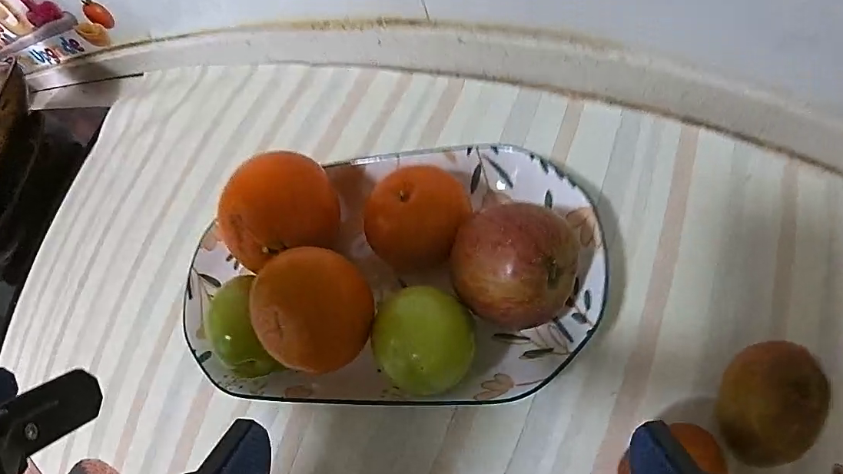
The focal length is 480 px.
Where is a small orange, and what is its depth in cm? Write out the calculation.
Location: (414, 213)
Endpoints: (389, 264), (439, 168)
Size in the image = sqrt((439 - 389)^2 + (264 - 168)^2) = 108 px
Actual size: about 6.0 cm
Depth = focal length * actual size / size in the image = 480 * 6.0 / 108 = 26.7 cm
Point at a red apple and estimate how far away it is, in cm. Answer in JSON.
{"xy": [512, 255], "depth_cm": 21.5}
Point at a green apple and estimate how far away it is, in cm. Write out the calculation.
Location: (423, 339)
Endpoints: (423, 286), (423, 395)
Size in the image = 395 - 286 = 109 px
Actual size: about 5.2 cm
Depth = focal length * actual size / size in the image = 480 * 5.2 / 109 = 22.9 cm
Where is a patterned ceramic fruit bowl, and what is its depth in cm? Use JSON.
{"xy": [512, 366], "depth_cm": 25.0}
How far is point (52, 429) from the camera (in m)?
0.11
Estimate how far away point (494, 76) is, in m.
0.34
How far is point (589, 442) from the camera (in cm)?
24.1
